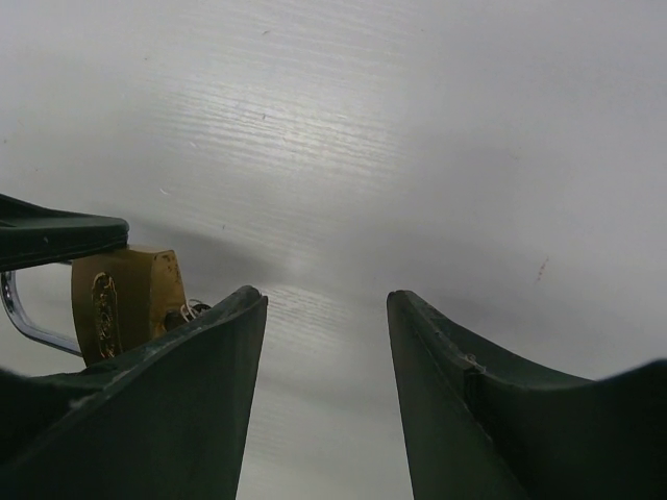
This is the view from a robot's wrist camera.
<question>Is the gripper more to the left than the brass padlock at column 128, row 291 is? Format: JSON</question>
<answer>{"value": false}</answer>
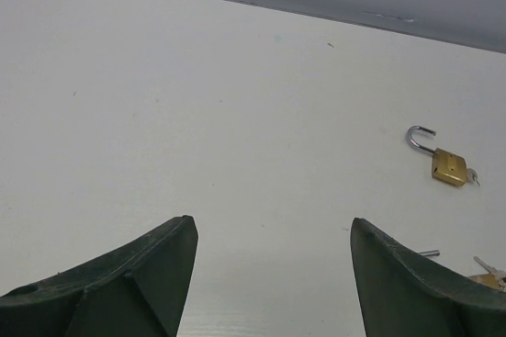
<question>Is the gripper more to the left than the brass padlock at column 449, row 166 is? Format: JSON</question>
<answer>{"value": true}</answer>
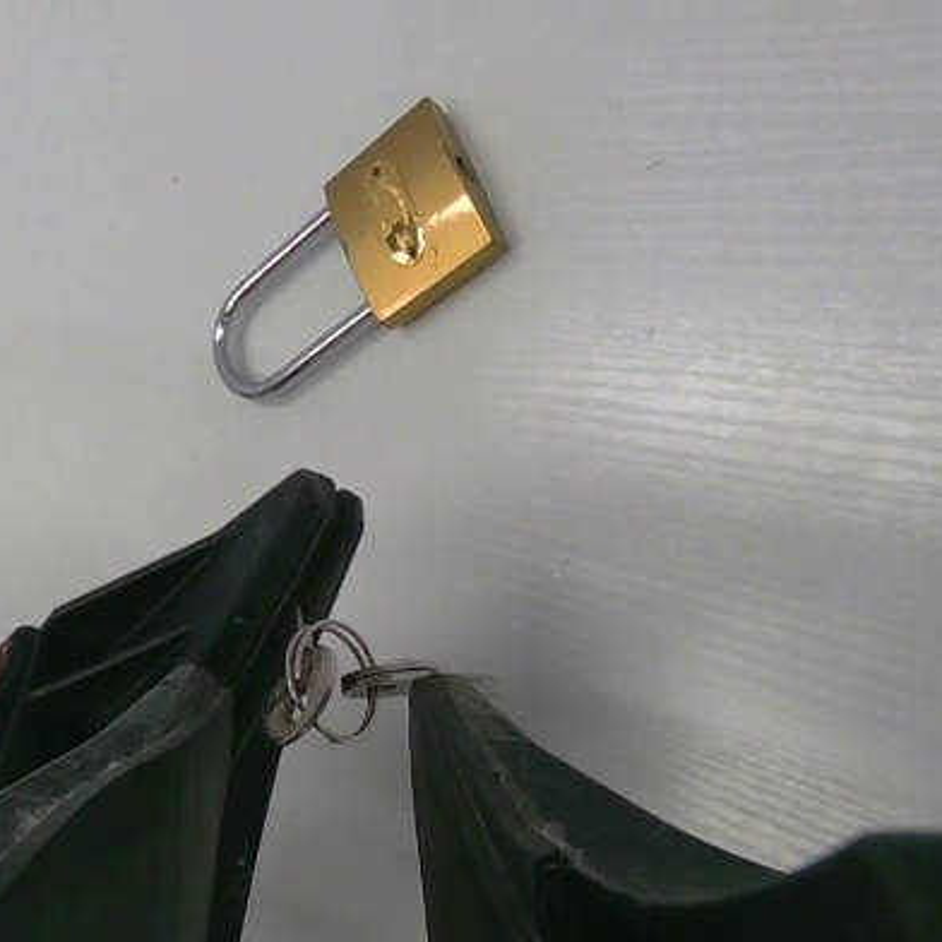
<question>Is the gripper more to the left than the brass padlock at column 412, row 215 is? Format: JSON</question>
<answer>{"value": true}</answer>
